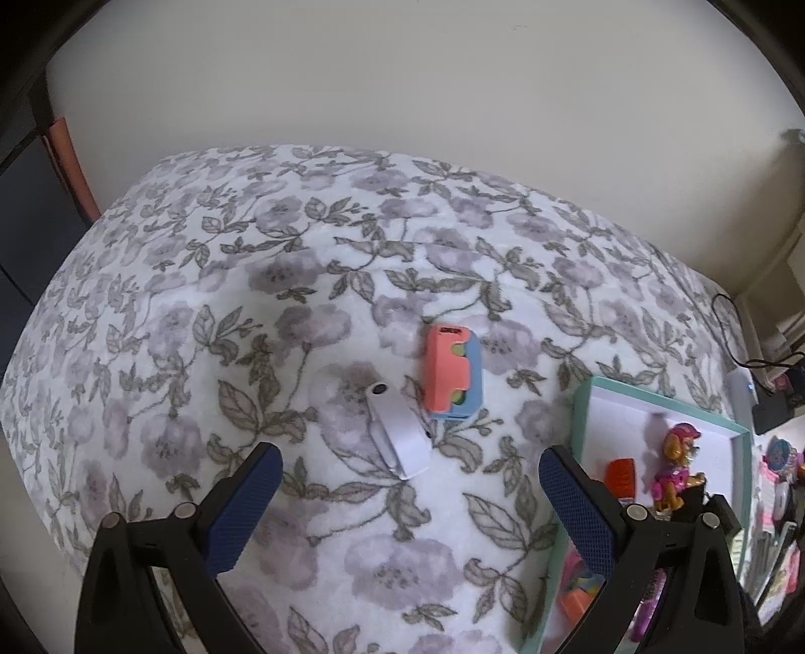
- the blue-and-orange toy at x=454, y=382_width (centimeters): 4
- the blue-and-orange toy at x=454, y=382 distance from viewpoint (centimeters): 22
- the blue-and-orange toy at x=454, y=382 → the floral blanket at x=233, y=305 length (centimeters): 21
